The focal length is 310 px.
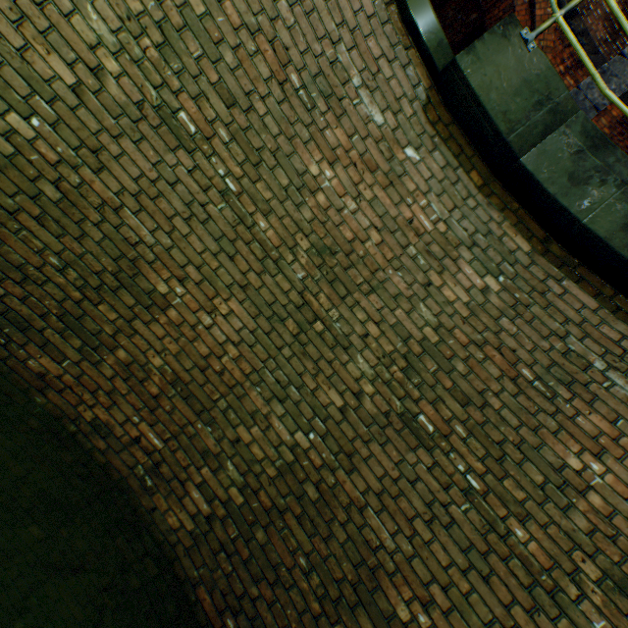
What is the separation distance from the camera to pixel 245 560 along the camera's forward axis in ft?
8.45

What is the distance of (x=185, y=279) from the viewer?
269cm

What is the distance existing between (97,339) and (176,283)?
0.80m

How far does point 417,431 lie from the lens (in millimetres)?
2627

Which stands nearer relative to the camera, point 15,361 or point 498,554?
point 498,554

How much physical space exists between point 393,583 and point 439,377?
1576 millimetres

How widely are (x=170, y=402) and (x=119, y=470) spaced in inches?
28.9

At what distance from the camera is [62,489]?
2.71 m

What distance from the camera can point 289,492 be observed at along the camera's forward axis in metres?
2.66

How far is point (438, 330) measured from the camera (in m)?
2.80

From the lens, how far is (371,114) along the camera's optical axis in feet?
9.01

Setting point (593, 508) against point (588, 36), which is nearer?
point (593, 508)

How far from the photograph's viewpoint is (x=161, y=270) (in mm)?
2633

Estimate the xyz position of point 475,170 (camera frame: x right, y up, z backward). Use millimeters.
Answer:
(1502, 1338, -2922)

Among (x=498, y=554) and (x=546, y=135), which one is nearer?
(x=498, y=554)

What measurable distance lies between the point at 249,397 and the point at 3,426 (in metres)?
2.03

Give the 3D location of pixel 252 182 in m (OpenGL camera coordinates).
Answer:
(-0.52, 1.11, -2.65)

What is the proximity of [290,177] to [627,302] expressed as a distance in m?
3.03

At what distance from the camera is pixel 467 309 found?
2816 mm

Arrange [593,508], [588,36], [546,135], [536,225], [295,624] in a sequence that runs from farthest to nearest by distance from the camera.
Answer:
[588,36] > [536,225] > [546,135] > [295,624] > [593,508]

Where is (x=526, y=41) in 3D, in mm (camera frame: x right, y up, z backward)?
(1713, 2195, -2531)

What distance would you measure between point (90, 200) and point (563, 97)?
3.90 m

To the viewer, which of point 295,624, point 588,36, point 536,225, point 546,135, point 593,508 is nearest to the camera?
point 593,508
